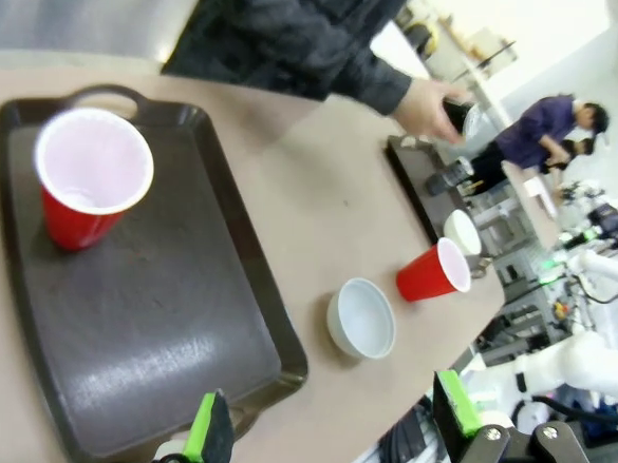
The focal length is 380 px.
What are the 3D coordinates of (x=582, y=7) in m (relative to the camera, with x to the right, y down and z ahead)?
(3.275, -2.721, 3.172)

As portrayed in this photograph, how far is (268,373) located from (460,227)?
2.143 ft

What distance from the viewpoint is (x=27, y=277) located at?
0.898ft

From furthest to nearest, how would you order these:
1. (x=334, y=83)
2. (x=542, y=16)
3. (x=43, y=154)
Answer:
1. (x=542, y=16)
2. (x=334, y=83)
3. (x=43, y=154)

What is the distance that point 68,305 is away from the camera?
0.962 feet

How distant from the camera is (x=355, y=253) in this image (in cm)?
69.9

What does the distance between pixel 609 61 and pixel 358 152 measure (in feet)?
15.943

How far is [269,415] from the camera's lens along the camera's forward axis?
41.7 cm

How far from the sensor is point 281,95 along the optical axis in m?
0.711

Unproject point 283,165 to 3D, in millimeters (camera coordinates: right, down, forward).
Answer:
(-43, -112, 639)

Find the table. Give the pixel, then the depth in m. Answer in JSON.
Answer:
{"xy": [314, 195], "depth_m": 0.674}

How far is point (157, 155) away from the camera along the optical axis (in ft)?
1.417

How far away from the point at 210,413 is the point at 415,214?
886 mm

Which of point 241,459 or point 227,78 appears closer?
point 241,459

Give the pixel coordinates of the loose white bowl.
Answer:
(362, 316)

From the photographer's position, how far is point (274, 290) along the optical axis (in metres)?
0.455

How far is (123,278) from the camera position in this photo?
34.6 centimetres

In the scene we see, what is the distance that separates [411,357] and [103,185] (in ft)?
2.030

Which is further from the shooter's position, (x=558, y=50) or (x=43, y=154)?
(x=558, y=50)
